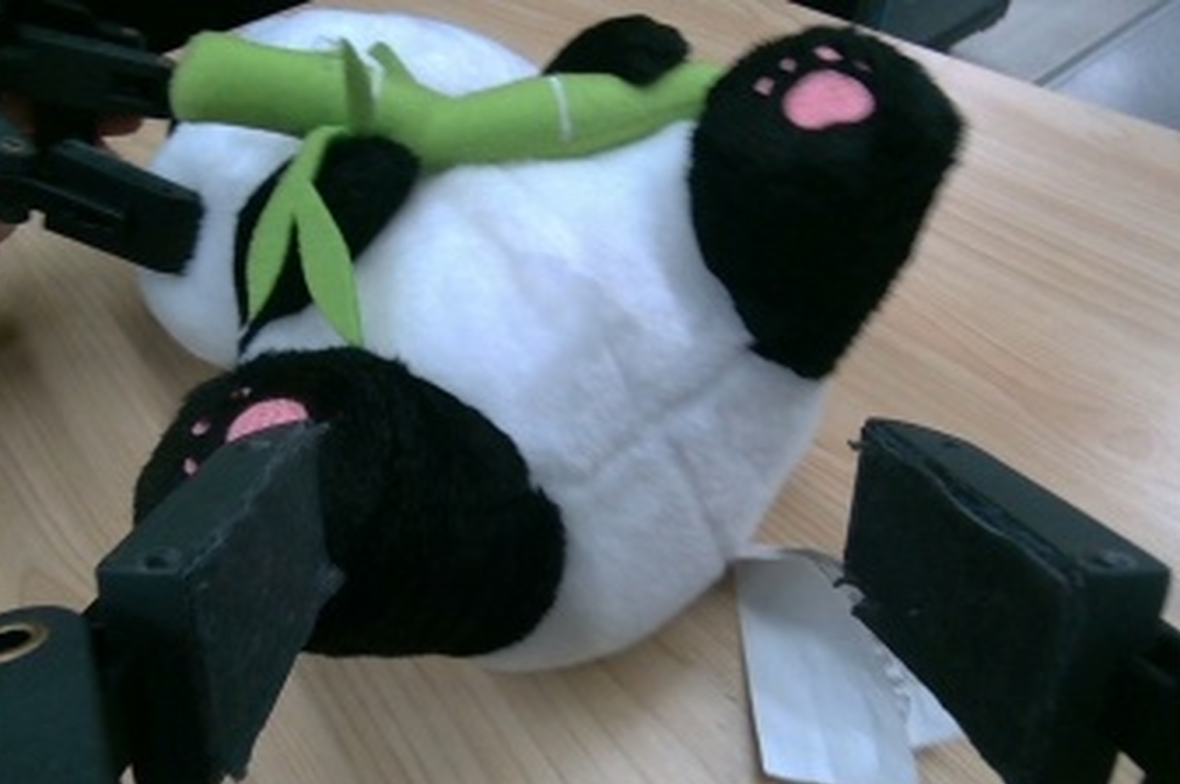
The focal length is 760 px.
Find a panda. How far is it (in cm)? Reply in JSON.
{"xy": [621, 295], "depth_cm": 14.6}
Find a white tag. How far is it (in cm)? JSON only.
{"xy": [849, 712], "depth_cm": 18.5}
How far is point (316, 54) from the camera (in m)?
0.160
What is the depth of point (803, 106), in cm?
13.2
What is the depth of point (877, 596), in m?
0.092
